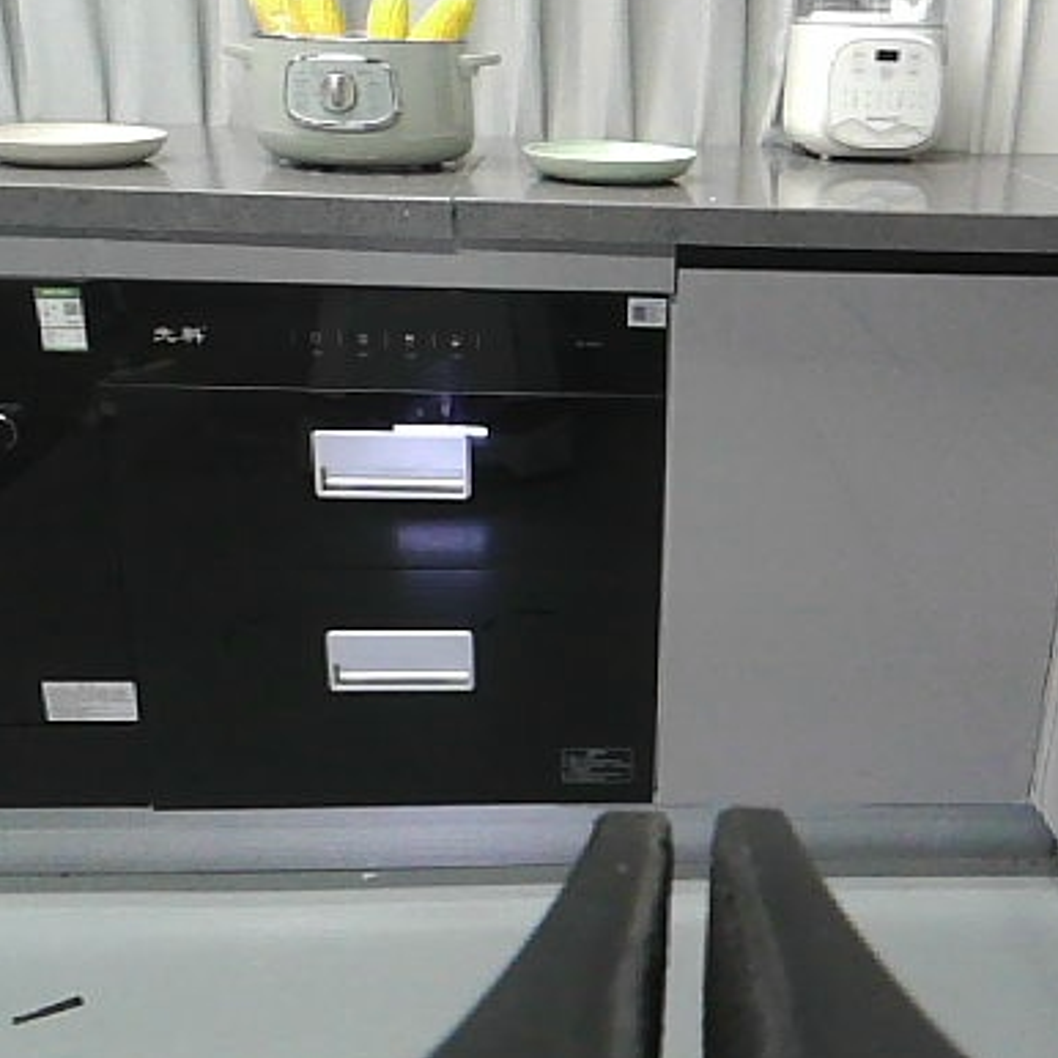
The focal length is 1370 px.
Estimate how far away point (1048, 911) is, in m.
1.66
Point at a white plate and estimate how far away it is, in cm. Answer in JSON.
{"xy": [42, 141], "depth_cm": 149.2}
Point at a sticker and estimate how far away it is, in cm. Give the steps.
Location: (72, 703)
Endpoints: (45, 701), (135, 701)
Span in pixels = 135 - 45 = 90 px
Real span ≈ 9.8 cm
Depth = focal length × real span / span in pixels = 1370 × 9.8 / 90 = 149.2 cm
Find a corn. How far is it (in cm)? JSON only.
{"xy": [450, 17], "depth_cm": 152.1}
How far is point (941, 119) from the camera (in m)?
1.94
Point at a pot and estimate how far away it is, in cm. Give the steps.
Location: (333, 100)
Endpoints: (248, 101), (470, 101)
Span in pixels = 470 - 248 = 222 px
Real span ≈ 23.5 cm
Depth = focal length × real span / span in pixels = 1370 × 23.5 / 222 = 145.0 cm
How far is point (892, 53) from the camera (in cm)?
173.0
